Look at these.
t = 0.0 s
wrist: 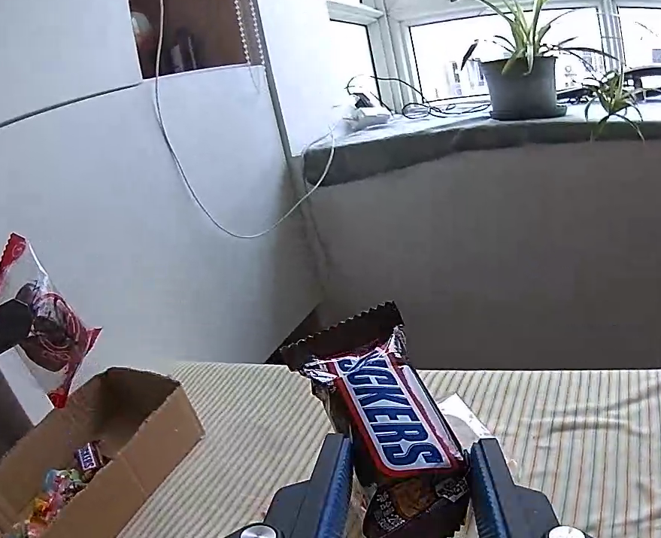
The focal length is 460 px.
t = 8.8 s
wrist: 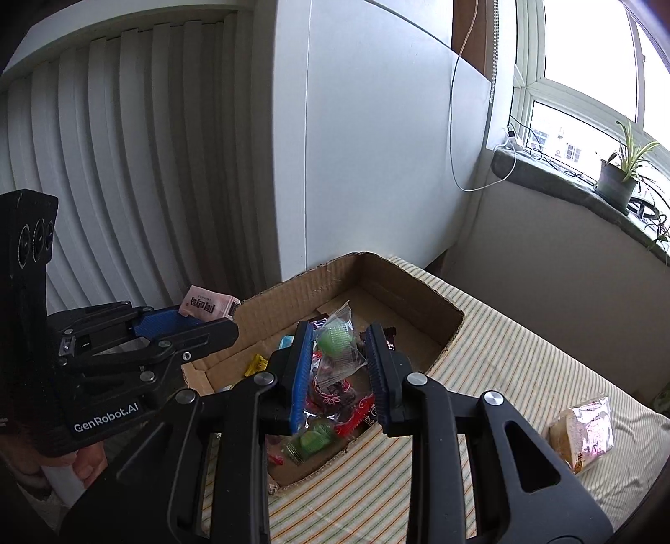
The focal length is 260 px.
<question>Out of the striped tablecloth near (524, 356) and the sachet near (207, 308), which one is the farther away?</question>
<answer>The striped tablecloth.</answer>
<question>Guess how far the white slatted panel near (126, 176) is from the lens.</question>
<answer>0.214 meters.</answer>
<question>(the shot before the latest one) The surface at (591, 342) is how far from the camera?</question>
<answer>0.748 meters.</answer>
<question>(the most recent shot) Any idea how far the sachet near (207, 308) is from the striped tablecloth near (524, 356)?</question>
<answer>0.367 meters.</answer>
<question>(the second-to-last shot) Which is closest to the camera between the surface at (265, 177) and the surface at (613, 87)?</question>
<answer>The surface at (613, 87).</answer>
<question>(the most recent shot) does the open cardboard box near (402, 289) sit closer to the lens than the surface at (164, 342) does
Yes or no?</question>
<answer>No.</answer>
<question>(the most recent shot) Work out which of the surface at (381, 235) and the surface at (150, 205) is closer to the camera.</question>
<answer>The surface at (150, 205).</answer>
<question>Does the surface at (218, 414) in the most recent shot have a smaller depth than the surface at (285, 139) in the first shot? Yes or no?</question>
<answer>Yes.</answer>
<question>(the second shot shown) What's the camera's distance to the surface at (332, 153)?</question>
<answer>0.251 meters.</answer>
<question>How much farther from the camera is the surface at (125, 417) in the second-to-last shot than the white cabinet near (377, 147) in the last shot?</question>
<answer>0.210 meters.</answer>
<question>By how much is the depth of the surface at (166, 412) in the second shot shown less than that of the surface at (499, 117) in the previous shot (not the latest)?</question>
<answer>0.719 meters.</answer>
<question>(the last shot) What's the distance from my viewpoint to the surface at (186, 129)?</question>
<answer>0.237 meters.</answer>
